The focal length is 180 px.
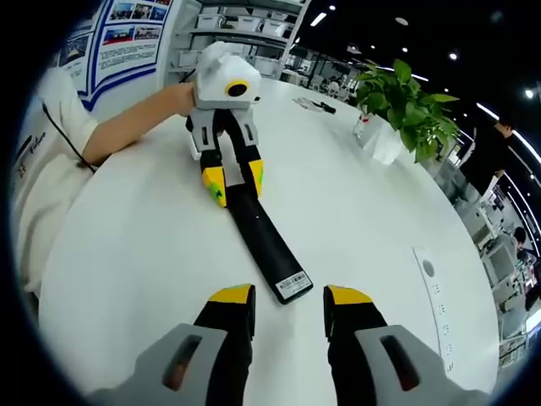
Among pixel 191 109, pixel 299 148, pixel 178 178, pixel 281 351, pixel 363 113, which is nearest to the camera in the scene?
pixel 281 351

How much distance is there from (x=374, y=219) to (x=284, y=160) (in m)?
0.195

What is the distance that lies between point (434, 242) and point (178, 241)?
0.496 m

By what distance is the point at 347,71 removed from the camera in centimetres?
380.3

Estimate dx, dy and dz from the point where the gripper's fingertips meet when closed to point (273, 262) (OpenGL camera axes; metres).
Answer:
(-0.022, 0.004, -0.033)

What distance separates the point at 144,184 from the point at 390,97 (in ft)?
1.898

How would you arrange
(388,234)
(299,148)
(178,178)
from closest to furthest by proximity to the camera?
(178,178) < (388,234) < (299,148)

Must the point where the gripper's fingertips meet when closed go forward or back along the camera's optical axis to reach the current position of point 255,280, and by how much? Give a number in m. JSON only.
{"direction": "forward", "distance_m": 0.031}

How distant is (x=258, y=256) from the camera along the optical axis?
168 mm

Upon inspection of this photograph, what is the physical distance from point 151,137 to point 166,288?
0.296 metres

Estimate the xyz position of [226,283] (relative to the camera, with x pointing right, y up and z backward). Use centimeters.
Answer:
(-5.3, -7.0, -14.7)

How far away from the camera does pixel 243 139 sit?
0.213m

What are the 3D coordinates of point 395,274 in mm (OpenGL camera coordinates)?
(162, -98, -212)

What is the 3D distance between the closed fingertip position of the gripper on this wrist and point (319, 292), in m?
0.057

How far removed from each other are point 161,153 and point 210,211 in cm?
16.0

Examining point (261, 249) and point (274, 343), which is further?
point (261, 249)

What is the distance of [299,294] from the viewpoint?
149 mm

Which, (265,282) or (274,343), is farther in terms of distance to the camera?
(265,282)

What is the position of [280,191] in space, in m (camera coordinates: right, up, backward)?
(-0.007, 0.023, -0.257)

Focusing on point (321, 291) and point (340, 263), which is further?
point (340, 263)

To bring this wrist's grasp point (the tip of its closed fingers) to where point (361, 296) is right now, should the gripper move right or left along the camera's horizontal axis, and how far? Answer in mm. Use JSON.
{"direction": "right", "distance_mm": 32}

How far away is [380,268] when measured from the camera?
212 millimetres

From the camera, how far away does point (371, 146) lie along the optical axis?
495 millimetres

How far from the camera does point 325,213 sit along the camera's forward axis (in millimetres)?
253

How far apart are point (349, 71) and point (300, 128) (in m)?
5.279

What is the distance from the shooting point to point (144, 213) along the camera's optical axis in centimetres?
16.1

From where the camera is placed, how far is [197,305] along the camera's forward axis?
123mm
